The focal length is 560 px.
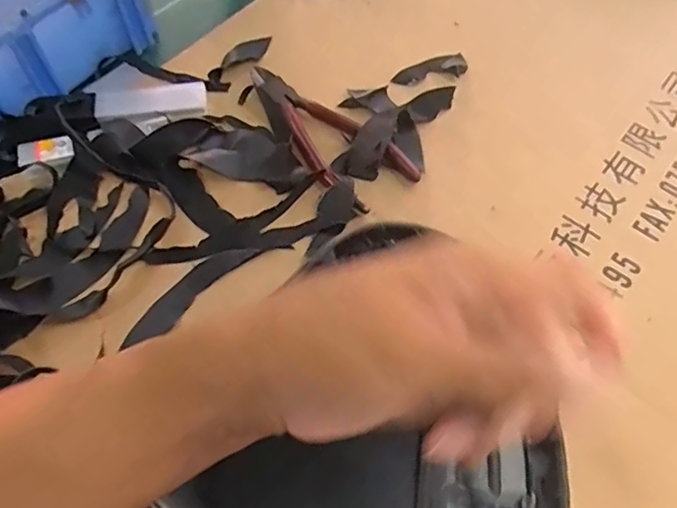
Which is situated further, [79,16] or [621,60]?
[621,60]

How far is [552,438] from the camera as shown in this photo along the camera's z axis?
0.262 metres

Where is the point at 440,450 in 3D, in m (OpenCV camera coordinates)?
(0.032, 0.062, 0.176)

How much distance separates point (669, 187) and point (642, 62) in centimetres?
14.6

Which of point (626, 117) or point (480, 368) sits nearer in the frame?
point (480, 368)

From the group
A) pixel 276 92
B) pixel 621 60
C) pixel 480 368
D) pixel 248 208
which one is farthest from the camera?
pixel 621 60

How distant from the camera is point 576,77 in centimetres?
47.1

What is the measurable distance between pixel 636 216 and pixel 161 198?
33.1cm

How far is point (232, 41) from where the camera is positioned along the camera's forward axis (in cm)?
47.7

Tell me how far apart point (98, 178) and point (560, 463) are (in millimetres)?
336

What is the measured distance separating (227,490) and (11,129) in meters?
0.314

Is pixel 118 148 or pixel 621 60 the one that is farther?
pixel 621 60

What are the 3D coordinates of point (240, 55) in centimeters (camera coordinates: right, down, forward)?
(-7.9, -16.1, 45.9)

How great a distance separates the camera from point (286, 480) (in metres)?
0.256

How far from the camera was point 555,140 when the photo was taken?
1.416ft

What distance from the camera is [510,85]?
0.459 metres

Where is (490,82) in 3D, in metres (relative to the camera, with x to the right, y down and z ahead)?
(0.124, -0.140, 0.458)

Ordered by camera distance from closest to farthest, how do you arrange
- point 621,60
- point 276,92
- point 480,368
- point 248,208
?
point 480,368
point 248,208
point 276,92
point 621,60

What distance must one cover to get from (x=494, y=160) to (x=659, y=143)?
0.131m

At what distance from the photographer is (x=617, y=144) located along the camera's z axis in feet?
1.398

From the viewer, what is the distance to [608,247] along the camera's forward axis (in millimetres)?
379

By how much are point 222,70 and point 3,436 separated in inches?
13.06

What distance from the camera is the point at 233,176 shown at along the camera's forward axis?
1.307 feet
